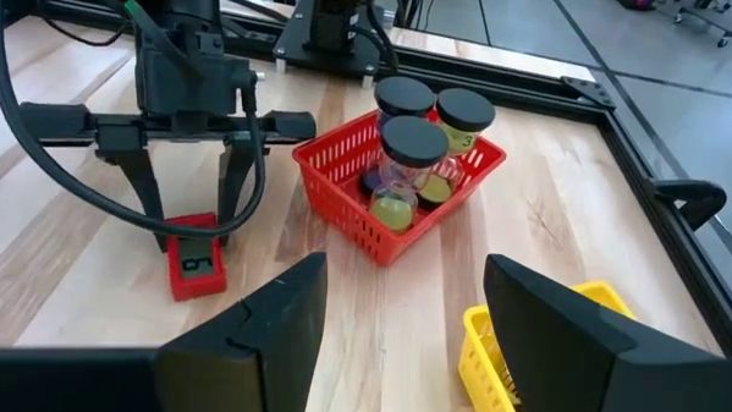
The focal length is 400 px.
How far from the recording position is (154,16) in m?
0.250

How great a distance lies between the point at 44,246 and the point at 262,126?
17.3 cm

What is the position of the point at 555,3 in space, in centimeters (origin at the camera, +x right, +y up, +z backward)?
(184.1, 197.2, -380.4)

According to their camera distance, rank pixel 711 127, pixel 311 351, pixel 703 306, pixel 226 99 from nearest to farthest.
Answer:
pixel 311 351 → pixel 226 99 → pixel 703 306 → pixel 711 127

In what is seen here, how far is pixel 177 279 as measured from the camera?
262 mm

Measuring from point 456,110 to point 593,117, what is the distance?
32.4cm

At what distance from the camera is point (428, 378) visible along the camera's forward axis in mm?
259

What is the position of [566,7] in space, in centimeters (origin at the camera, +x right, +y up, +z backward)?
(193.3, 191.0, -377.5)

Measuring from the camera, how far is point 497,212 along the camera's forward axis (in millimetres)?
378

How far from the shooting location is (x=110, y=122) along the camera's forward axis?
246mm

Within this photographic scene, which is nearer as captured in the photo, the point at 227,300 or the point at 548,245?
the point at 227,300

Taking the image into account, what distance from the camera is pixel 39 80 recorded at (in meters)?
0.397

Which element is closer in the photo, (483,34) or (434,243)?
(434,243)

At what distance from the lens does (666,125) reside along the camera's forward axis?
2518mm

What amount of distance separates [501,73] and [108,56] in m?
0.486

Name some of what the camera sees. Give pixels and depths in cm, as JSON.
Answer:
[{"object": "block", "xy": [196, 268], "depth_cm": 27.1}]

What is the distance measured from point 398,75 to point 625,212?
29.7 centimetres

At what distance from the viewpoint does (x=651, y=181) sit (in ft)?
1.360
